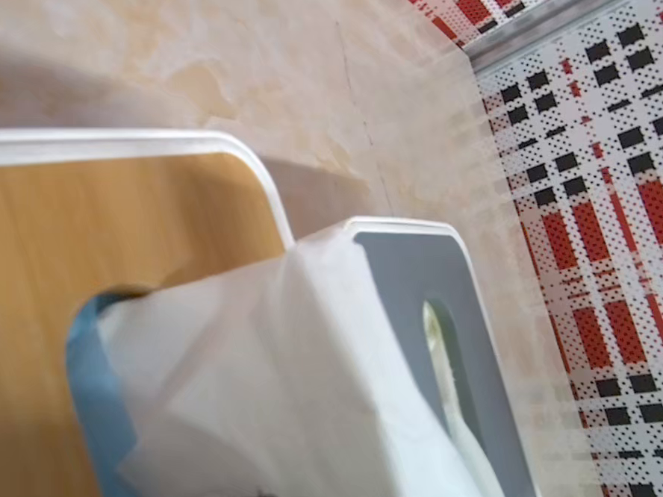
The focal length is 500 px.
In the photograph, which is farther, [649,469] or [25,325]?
[649,469]

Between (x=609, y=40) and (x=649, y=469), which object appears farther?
(x=609, y=40)

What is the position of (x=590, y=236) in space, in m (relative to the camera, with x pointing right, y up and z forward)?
(0.307, 0.015, 0.686)

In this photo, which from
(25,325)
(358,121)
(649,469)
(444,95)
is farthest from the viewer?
(649,469)

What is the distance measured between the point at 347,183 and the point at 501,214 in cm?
32.8

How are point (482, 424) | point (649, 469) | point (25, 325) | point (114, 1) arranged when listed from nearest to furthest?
point (25, 325) < point (114, 1) < point (482, 424) < point (649, 469)

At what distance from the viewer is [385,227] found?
0.194 metres

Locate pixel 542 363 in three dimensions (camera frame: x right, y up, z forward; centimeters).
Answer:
(20.4, -10.8, 55.5)

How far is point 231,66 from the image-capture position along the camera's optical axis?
0.249m

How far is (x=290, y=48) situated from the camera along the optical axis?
0.307m

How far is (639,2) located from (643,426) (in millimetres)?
464

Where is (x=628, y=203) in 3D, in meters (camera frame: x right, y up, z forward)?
(0.339, 0.050, 0.670)

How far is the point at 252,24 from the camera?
0.277 m

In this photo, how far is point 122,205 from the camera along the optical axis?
0.111 meters

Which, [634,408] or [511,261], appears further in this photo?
[634,408]

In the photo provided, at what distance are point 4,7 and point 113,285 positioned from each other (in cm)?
10.9

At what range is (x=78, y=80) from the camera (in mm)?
166

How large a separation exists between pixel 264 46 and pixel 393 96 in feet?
0.565

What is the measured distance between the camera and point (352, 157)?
332 millimetres

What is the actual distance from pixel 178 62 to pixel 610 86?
62.2 cm

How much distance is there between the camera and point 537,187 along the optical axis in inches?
28.30

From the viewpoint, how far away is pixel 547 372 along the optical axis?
0.558m

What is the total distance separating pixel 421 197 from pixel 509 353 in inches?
6.44
